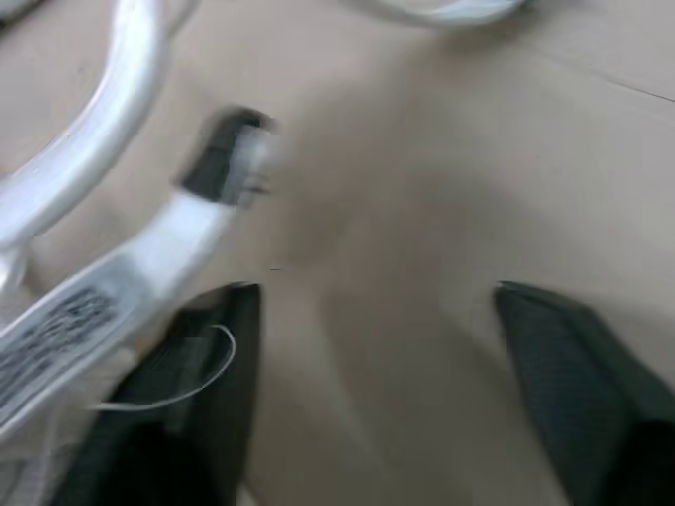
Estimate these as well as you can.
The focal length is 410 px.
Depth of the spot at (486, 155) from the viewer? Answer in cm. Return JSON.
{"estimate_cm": 11.1}
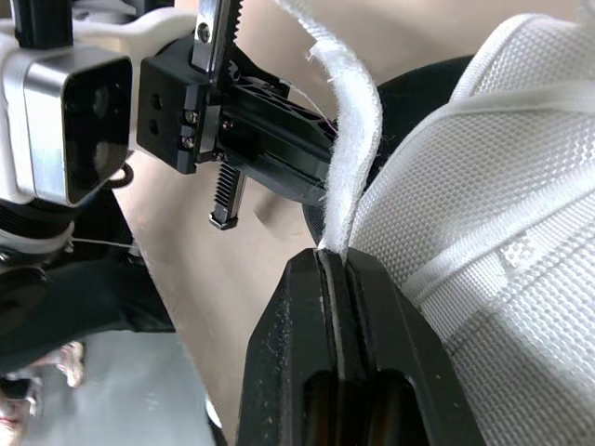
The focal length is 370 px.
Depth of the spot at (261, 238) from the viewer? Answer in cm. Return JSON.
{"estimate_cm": 19.5}
